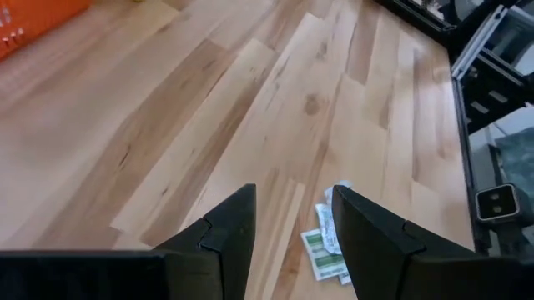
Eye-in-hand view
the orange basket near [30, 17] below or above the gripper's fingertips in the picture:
above
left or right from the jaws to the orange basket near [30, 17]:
left
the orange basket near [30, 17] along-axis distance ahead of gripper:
147 millimetres
